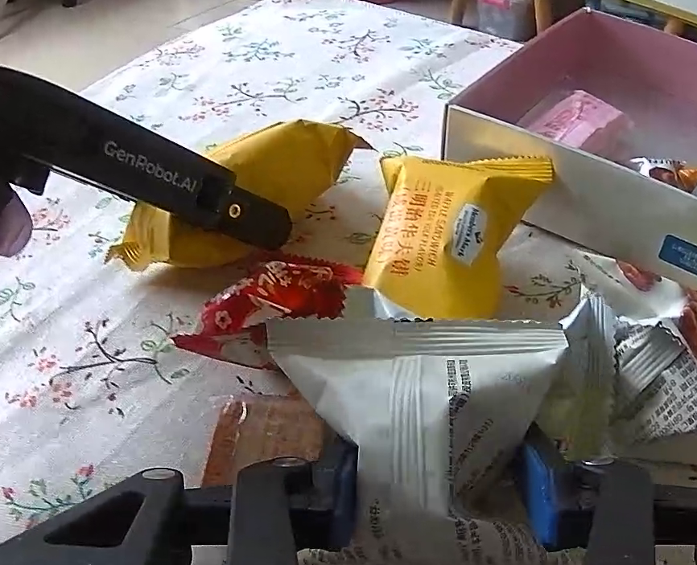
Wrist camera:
When the spot at pixel (153, 284) and the spot at pixel (12, 238) are compared by distance to the camera, the closer is the spot at pixel (12, 238).
When the spot at pixel (255, 491) and the spot at pixel (503, 265) are compared by distance to the camera, the closer is the spot at pixel (255, 491).
When the spot at pixel (214, 554) and the spot at pixel (220, 531) are compared by distance to the camera, the closer is the spot at pixel (220, 531).
Taking depth into account, the spot at pixel (51, 243) and the spot at pixel (255, 491) are 254 millimeters apart.
The spot at pixel (51, 243) lies at roughly 289 millimeters from the camera.
The straight-line distance between the spot at pixel (220, 531) and the spot at pixel (503, 265) is 191 millimeters.
